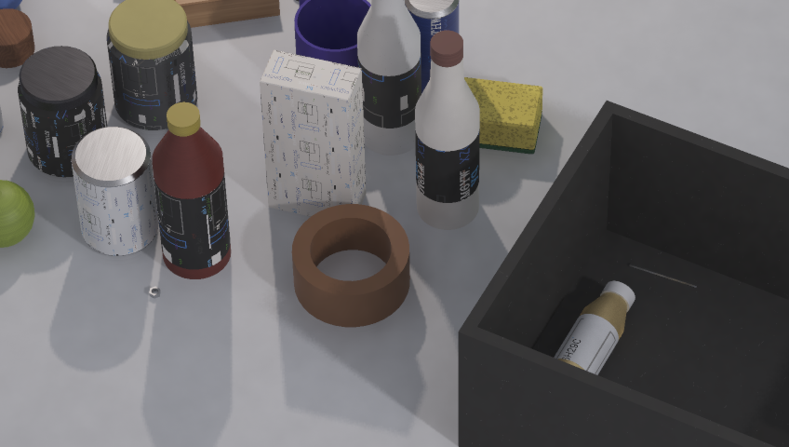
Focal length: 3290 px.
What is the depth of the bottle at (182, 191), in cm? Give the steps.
True size ≈ 6.4 cm
Endpoints: (156, 194), (225, 187)
Size in pixels = √((225 - 156)² + (194 - 187)²) = 69 px
Distance from the camera = focal length · true size / size in pixels = 3290 · 6.4 / 69 = 305.2 cm
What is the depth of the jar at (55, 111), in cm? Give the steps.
True size ≈ 8.0 cm
Endpoints: (21, 117), (104, 105)
Size in pixels = √((104 - 21)² + (117 - 105)²) = 84 px
Distance from the camera = focal length · true size / size in pixels = 3290 · 8.0 / 84 = 313.3 cm
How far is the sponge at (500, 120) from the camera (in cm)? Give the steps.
True size ≈ 6.5 cm
Endpoints: (497, 149), (504, 82)
Size in pixels = √((504 - 497)² + (149 - 82)²) = 67 px
Distance from the camera = focal length · true size / size in pixels = 3290 · 6.5 / 67 = 319.2 cm
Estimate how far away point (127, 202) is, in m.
3.07
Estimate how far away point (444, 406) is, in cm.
300.9
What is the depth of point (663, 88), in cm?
325.3
